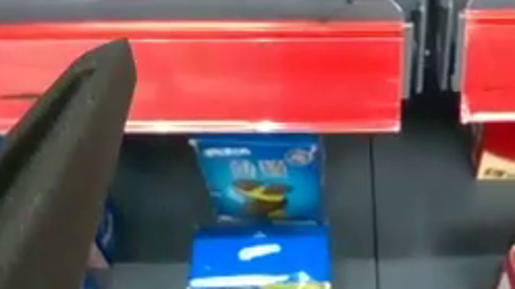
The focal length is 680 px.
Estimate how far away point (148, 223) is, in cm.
58.4
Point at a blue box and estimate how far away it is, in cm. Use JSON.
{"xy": [258, 285], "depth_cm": 45.1}
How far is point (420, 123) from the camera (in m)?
0.668
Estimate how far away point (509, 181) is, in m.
0.632
